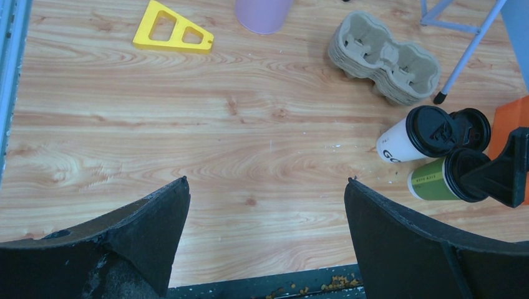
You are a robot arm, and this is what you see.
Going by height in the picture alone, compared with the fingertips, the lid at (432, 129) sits higher.
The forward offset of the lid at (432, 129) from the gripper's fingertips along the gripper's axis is 22 cm.
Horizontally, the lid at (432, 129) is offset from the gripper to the right.
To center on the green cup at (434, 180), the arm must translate right.
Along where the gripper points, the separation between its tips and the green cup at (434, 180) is 17 cm.
